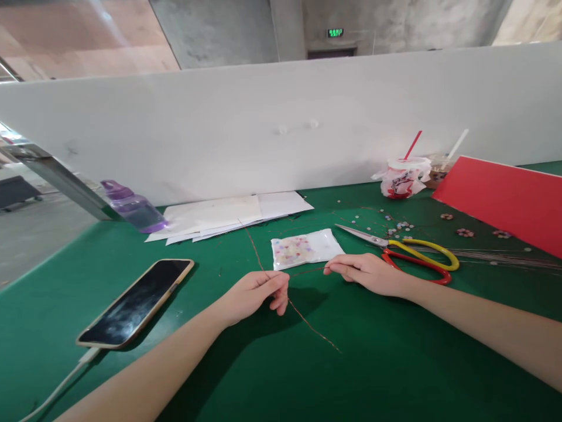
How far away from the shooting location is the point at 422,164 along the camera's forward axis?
0.412 metres

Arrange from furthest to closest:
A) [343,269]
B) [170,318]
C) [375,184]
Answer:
[375,184] → [170,318] → [343,269]

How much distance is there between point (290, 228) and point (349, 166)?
1.075 feet

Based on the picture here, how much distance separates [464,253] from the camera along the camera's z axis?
0.292 meters

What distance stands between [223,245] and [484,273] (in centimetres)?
47.9

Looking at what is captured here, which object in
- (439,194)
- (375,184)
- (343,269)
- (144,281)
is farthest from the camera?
(375,184)

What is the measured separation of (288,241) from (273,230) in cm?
6.5

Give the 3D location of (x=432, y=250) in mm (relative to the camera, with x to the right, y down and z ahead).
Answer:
(284, 98, 310)

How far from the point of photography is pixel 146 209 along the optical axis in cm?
49.6

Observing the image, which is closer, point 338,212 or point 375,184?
point 338,212

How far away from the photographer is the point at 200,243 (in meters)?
0.450

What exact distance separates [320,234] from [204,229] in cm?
29.3

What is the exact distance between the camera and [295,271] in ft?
1.081

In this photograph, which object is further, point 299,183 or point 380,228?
point 299,183

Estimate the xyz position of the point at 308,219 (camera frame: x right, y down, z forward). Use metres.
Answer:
(0.073, 0.030, 0.468)

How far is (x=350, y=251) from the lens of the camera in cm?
35.1

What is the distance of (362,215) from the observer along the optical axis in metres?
0.450

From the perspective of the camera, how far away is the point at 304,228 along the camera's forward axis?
436 mm

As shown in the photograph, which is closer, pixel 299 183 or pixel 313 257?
pixel 313 257

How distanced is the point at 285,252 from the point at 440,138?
605 mm

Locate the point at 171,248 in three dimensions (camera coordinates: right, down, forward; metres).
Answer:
(-0.248, 0.112, 0.453)

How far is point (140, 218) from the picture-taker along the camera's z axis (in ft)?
1.661

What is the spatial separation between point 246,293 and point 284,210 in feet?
1.007
